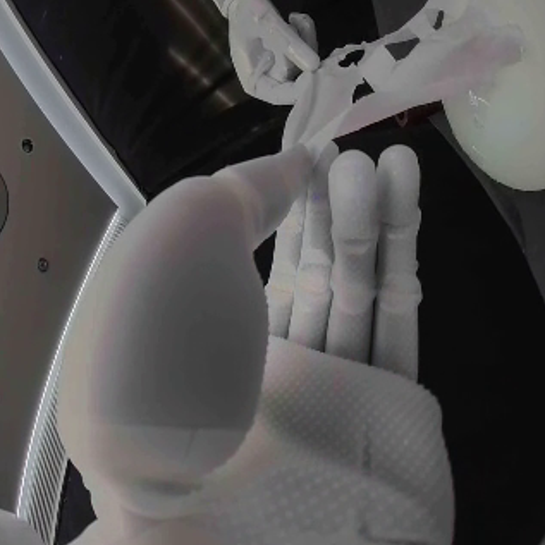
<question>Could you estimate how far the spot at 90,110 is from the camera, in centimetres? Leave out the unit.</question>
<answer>94.7</answer>
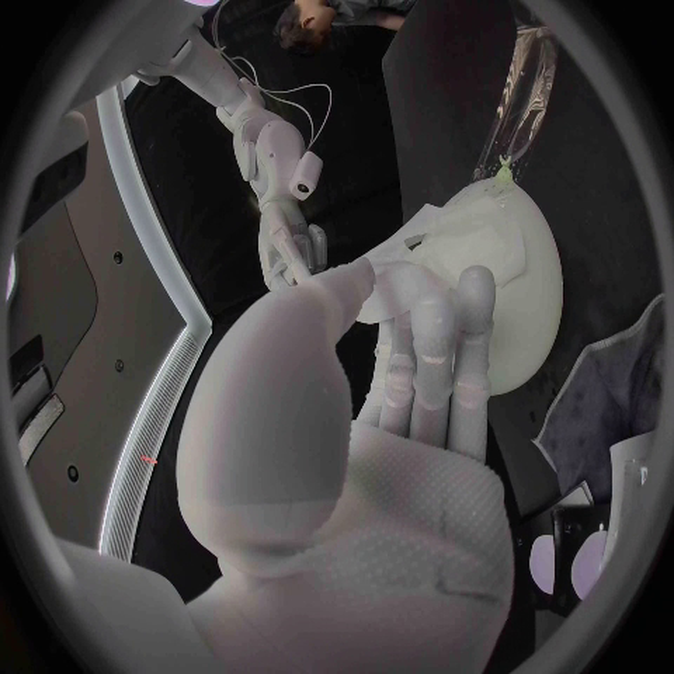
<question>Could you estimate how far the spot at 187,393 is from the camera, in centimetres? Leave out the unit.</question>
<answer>103.9</answer>
